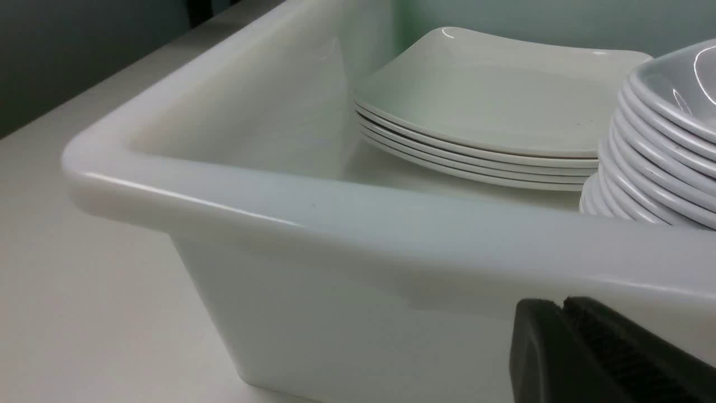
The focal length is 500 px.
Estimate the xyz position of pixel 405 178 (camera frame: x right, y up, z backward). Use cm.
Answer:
(3.7, 2.4, -41.1)

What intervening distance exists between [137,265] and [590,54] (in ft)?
1.478

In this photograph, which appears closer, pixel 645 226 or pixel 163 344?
pixel 645 226

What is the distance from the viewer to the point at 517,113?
0.422m

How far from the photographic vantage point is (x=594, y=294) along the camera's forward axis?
4.71 inches

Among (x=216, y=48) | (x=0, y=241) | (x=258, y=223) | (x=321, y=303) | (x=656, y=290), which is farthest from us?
(x=0, y=241)

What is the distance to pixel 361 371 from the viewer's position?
0.217 m

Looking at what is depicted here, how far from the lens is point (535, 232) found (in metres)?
0.132

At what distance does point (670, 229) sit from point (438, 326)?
7.9 cm

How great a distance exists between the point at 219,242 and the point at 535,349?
0.095m

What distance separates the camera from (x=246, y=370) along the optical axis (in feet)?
0.831

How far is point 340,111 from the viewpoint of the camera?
40.4 cm

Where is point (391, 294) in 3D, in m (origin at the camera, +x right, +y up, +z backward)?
(0.009, -0.024, -0.140)

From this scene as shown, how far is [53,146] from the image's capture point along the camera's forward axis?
0.484 m

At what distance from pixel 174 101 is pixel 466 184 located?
245mm

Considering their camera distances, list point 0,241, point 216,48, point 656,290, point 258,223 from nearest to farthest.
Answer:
1. point 656,290
2. point 258,223
3. point 216,48
4. point 0,241

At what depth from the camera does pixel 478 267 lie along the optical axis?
12.7 cm

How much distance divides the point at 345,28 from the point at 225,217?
0.290m

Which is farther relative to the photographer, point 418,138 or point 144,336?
point 418,138

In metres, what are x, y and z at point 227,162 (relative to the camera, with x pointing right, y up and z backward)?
(-0.066, 0.023, -0.252)

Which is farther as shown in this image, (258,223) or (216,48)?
(216,48)

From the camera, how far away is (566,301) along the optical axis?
0.366ft

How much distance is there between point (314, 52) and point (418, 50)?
0.635ft
